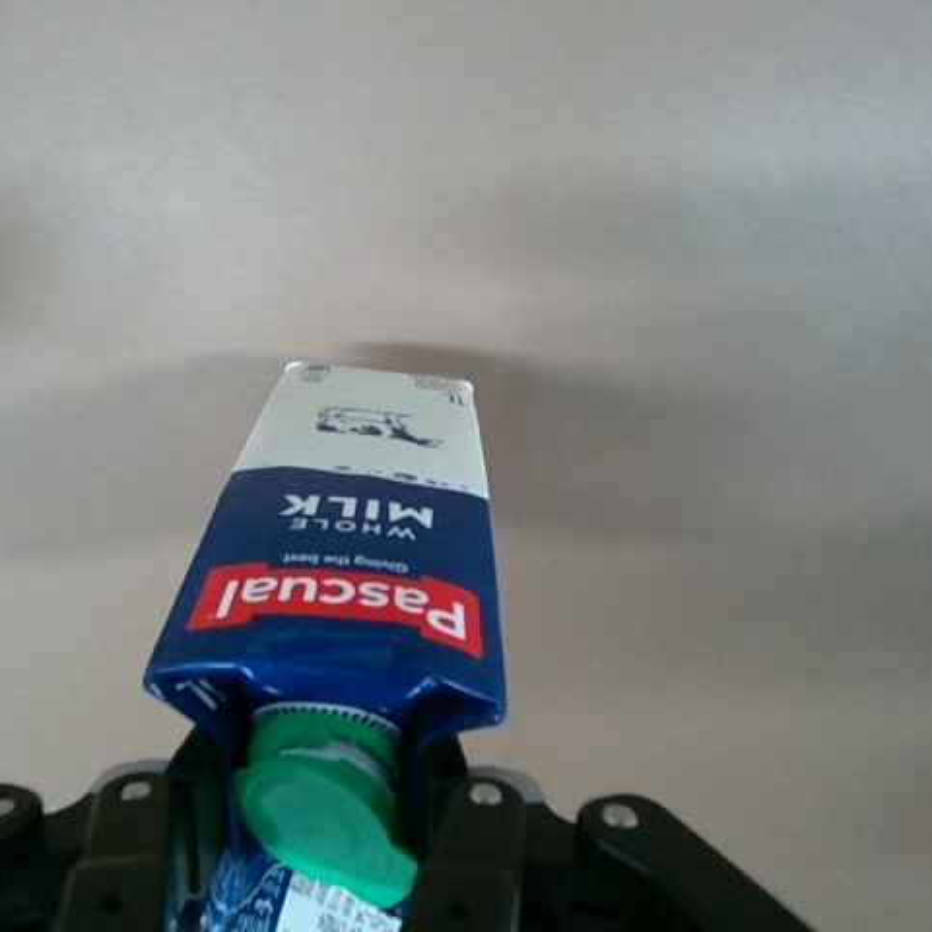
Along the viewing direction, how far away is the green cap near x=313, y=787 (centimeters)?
12.6 centimeters
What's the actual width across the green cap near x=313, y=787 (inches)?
1.1 inches
